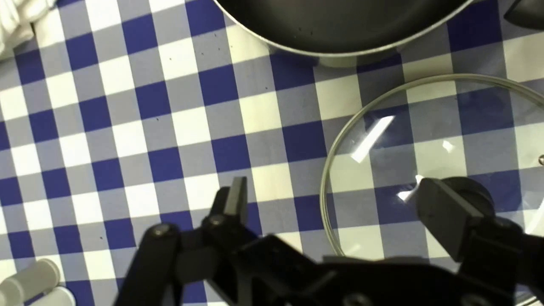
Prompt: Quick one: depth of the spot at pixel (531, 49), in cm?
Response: 28.7 cm

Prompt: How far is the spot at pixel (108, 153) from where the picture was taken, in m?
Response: 0.417 m

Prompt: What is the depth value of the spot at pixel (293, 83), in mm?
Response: 346 mm

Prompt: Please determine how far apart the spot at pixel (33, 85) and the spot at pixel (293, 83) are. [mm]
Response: 367 mm

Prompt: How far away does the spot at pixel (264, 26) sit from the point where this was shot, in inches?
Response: 13.3 in

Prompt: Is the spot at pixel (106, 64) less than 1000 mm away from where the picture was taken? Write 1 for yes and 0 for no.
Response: 1

